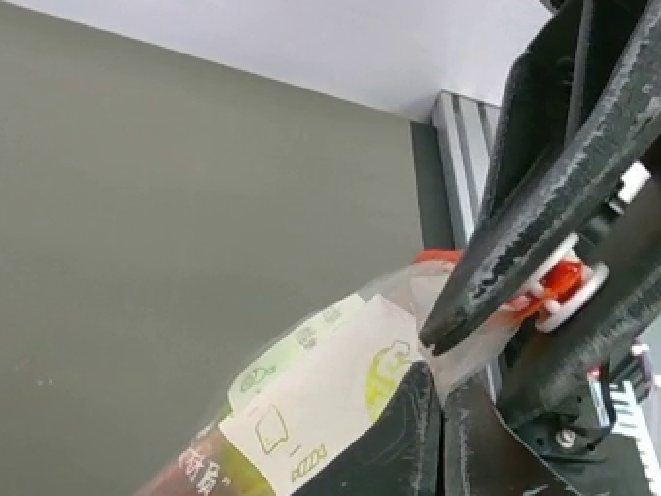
What distance is the surface at [160, 104] from the camera at (cm)?
Answer: roughly 62.4 cm
How far back from the lens is the surface at [166, 249] (cm)?
Answer: roughly 52.4 cm
Is the surface at [121, 438] nearer the camera than the surface at [487, 16] is?
Answer: yes
